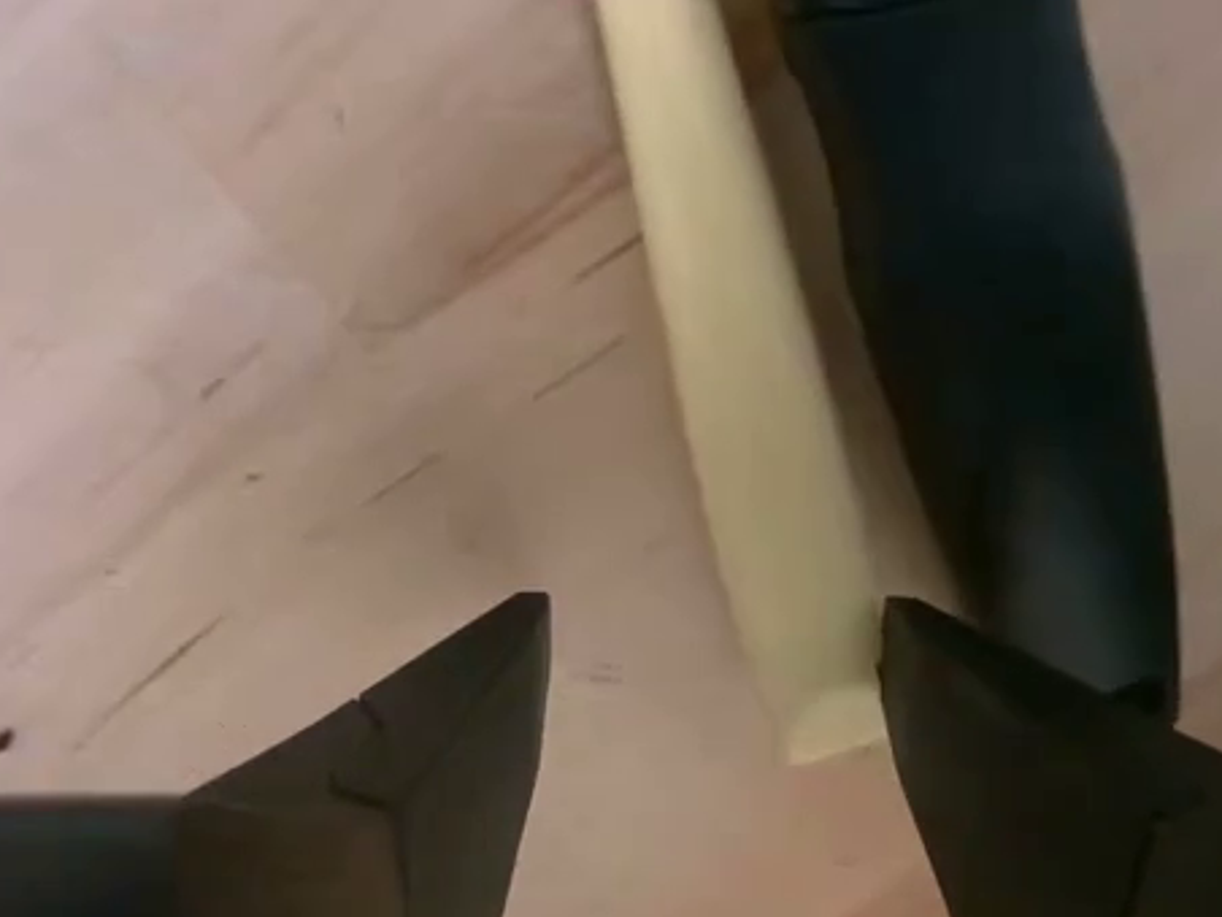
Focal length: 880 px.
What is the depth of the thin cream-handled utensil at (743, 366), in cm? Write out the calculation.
Real size ≈ 1.8 cm
Opposite edges: (674, 383), (818, 348)
Size in the image = √((818 − 674)² + (383 − 348)²) = 148 px
Depth = focal length × real size ÷ size in the image = 880 × 1.8 ÷ 148 = 10.7 cm
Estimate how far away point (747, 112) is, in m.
0.100
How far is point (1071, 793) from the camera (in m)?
0.066
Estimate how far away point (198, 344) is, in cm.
10.5
